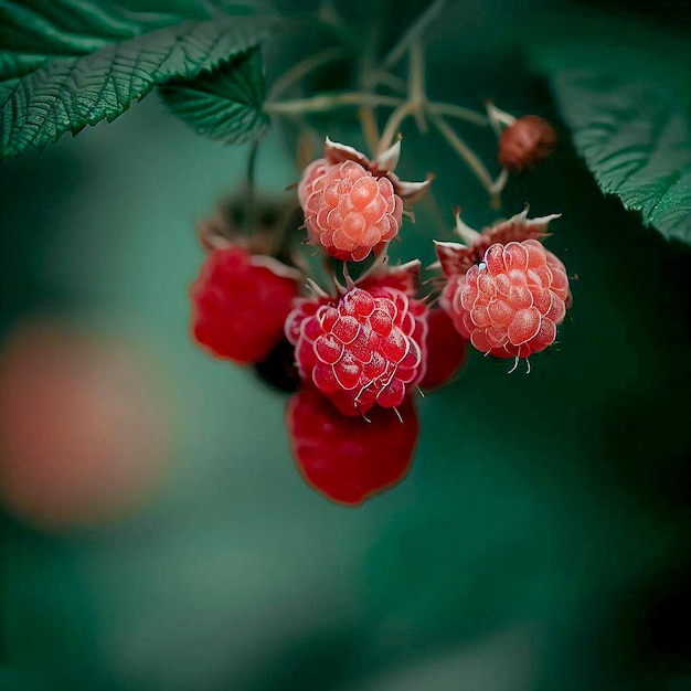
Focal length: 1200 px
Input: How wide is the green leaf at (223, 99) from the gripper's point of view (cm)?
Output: 1.3 cm
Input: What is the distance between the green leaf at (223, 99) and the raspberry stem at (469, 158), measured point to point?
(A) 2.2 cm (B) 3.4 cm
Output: B
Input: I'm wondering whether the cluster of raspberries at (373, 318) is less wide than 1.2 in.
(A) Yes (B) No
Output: B
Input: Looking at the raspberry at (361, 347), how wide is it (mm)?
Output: 16 mm
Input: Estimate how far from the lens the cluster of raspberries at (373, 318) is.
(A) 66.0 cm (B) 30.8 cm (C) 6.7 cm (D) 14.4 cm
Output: D
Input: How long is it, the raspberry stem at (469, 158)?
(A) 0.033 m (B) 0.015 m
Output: B
